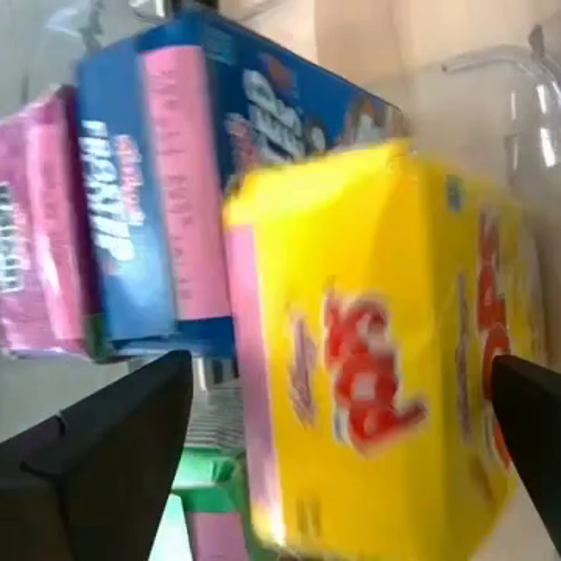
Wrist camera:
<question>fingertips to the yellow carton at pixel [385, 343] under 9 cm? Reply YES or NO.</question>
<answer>YES</answer>
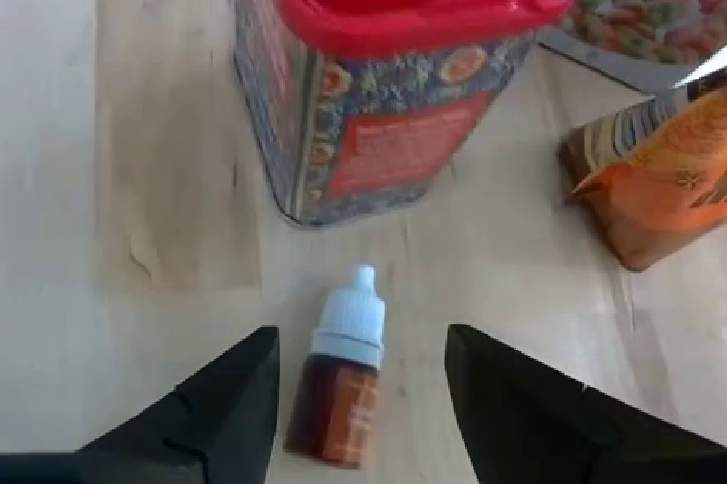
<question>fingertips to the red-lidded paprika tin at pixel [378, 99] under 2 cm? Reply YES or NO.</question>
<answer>NO</answer>
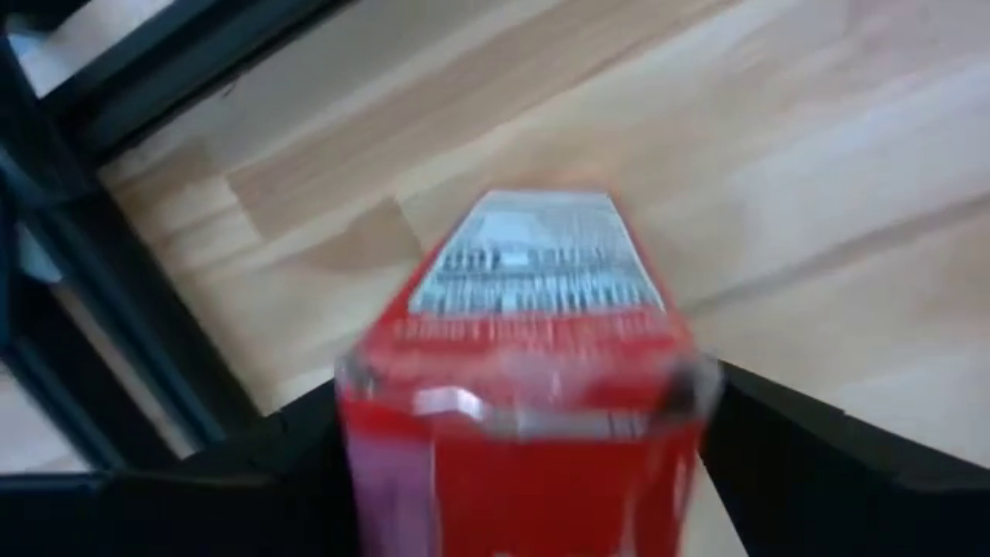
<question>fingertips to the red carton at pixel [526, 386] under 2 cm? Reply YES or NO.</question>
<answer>NO</answer>
